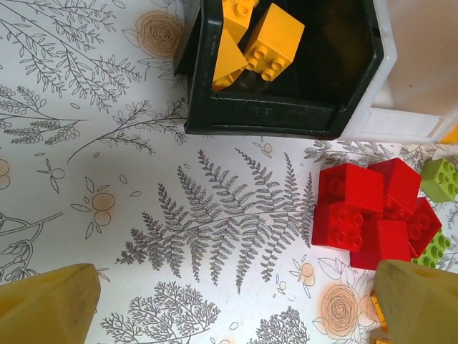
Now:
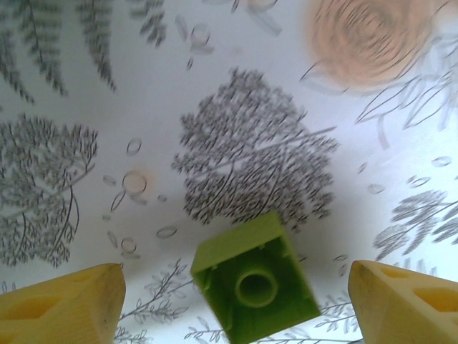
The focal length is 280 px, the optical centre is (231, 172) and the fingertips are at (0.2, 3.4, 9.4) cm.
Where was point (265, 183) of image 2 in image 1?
out of view
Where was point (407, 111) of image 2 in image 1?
out of view
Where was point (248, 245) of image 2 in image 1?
out of view
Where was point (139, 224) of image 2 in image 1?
out of view
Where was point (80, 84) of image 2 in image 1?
[225, 283]
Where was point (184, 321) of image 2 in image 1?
out of view
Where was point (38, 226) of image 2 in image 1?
out of view
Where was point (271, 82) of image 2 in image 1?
[301, 318]
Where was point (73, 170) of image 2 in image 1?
[196, 327]
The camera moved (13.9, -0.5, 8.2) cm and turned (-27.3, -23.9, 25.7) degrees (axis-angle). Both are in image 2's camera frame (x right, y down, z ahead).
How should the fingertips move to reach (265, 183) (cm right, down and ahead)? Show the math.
In image 1: out of view, so can't triangulate
Depth by eye: about 10.3 cm
Right of the camera = (x - centre x) * depth / focal length = (265 - 231) * 10.3 / 280 = 1.3 cm
Down from the camera = (y - centre y) * depth / focal length = (183 - 172) * 10.3 / 280 = 0.4 cm
Offset = (right, down, depth) - fingertips = (1.3, 0.4, 10.3) - (0.2, 3.4, 9.4) = (1.1, -3.0, 0.9) cm
Would the fingertips close on that exact spot? no
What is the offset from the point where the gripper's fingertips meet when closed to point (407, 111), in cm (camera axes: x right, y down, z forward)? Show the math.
In image 1: out of view, so can't triangulate
Depth by eye: about 9.7 cm
Right of the camera = (x - centre x) * depth / focal length = (407 - 231) * 9.7 / 280 = 6.1 cm
Down from the camera = (y - centre y) * depth / focal length = (111 - 172) * 9.7 / 280 = -2.1 cm
Offset = (right, down, depth) - fingertips = (6.1, -2.1, 9.7) - (0.2, 3.4, 9.4) = (5.9, -5.5, 0.3) cm
Would the fingertips close on that exact spot? no
